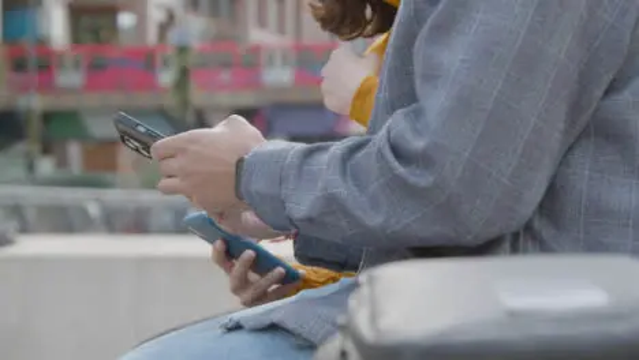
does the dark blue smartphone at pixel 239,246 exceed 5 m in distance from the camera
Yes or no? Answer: No.
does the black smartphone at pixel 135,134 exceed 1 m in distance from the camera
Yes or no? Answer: Yes.
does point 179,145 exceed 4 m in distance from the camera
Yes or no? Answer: No.
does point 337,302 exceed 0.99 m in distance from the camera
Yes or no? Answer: Yes.
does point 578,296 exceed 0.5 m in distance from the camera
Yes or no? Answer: Yes.
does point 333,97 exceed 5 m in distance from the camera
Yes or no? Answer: No.
